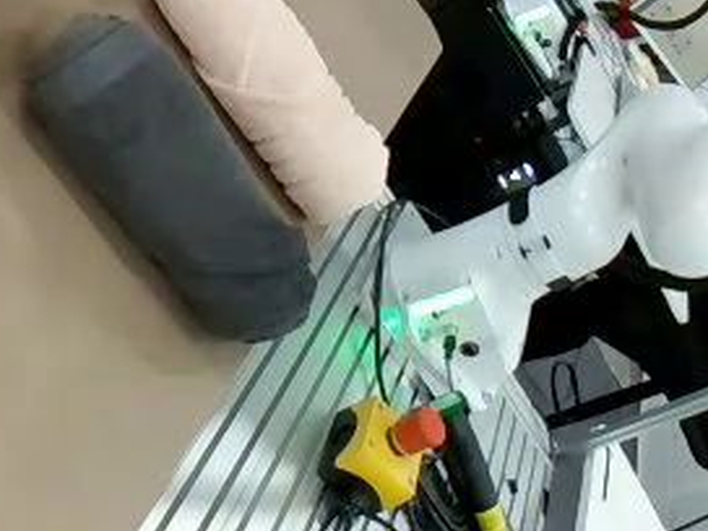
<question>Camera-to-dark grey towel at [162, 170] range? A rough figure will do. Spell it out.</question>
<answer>Forty-nine centimetres.</answer>
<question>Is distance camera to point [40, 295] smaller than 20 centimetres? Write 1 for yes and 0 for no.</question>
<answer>0</answer>
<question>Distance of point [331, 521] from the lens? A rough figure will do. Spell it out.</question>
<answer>Eighty-one centimetres.</answer>
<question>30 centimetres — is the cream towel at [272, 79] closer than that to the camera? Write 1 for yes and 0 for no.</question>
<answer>0</answer>
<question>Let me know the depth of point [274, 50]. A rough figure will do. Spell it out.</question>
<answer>Sixty-three centimetres.</answer>
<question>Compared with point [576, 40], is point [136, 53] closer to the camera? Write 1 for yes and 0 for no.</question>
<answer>1</answer>
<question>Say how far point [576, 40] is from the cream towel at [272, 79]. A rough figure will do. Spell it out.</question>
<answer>One hundred seventy-five centimetres.</answer>
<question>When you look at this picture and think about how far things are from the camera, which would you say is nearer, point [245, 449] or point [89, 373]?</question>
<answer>Point [89, 373].</answer>
